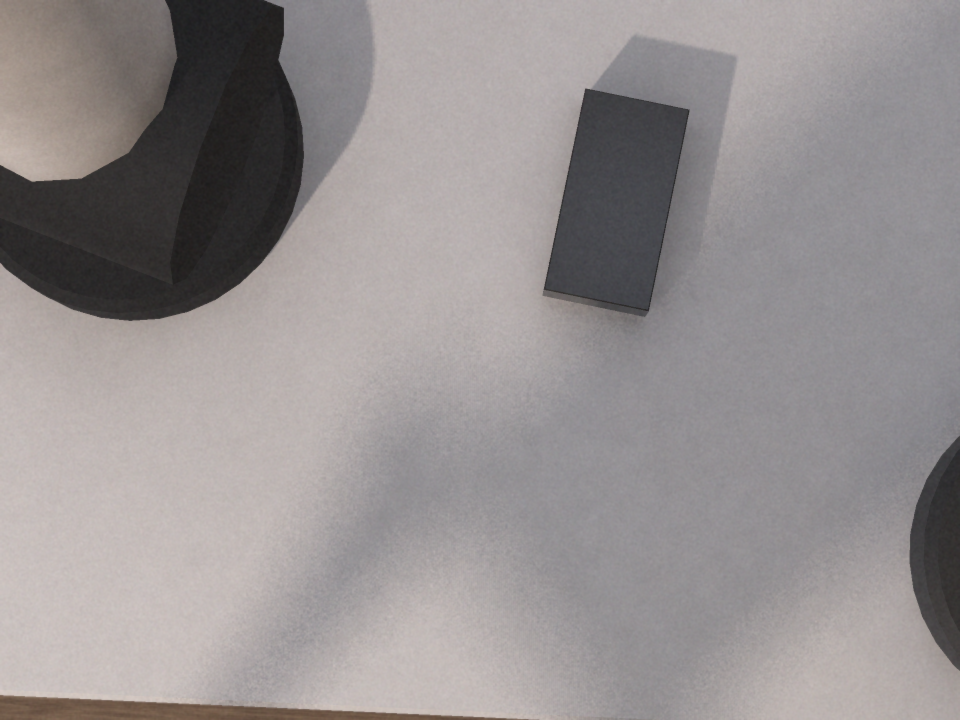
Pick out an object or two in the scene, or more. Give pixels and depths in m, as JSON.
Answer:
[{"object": "block", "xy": [616, 202], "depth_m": 0.819}]

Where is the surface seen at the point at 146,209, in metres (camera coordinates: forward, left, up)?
(0.684, 0.095, 0.043)

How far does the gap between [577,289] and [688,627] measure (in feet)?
0.403

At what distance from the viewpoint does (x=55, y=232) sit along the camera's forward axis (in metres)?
0.710

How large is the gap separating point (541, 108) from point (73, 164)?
0.225m

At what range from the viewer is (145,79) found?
63.9 centimetres

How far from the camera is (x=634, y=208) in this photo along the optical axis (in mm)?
818

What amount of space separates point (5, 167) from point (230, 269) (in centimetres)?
13.0

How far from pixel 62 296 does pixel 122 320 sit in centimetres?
3.7

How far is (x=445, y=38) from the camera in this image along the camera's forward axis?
844mm

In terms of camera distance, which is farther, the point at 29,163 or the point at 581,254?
the point at 581,254

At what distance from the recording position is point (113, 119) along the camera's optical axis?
64.0 cm

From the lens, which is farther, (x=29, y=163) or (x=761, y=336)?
(x=761, y=336)

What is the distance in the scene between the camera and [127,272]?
0.802 meters

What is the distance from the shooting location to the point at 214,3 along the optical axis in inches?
27.31

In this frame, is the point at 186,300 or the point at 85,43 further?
the point at 186,300

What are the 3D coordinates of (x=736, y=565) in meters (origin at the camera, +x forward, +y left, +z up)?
(0.829, -0.089, -0.071)

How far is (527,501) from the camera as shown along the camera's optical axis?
0.831 m
